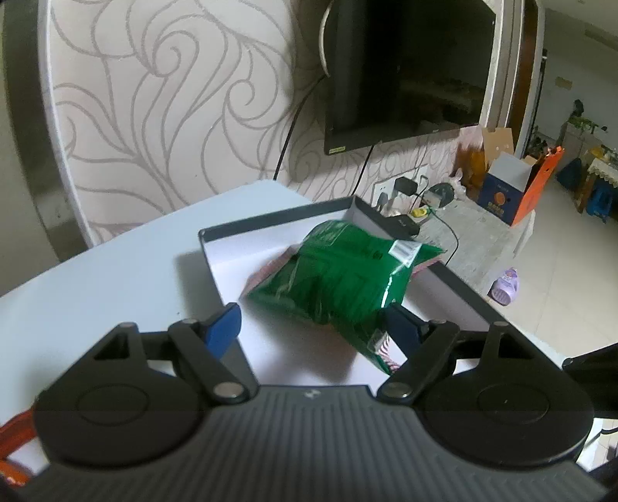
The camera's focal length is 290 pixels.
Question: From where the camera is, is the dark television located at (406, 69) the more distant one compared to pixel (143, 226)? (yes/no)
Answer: yes

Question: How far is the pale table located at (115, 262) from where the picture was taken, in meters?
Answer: Seen from the camera, the pale table located at (115, 262) lies at a depth of 0.254 m.

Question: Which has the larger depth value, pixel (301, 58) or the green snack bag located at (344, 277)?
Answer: Given pixel (301, 58) and the green snack bag located at (344, 277), the farther one from the lens is pixel (301, 58).

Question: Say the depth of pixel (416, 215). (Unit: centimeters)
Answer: In camera coordinates, pixel (416, 215) has a depth of 102.1 cm.

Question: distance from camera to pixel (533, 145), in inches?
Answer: Pixel (533, 145) appears at a camera distance of 131.1 in.

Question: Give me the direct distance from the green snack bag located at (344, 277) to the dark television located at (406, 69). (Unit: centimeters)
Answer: The direct distance between the green snack bag located at (344, 277) and the dark television located at (406, 69) works out to 59.4 cm.

